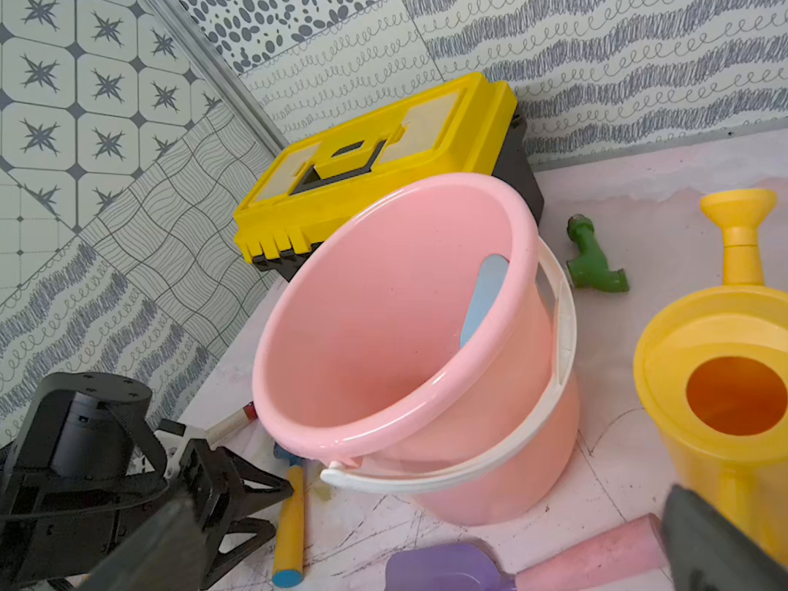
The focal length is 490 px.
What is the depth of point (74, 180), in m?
0.68
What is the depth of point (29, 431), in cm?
32.0
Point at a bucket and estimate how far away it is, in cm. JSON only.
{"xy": [430, 416], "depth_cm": 24.6}
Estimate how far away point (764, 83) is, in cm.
50.6
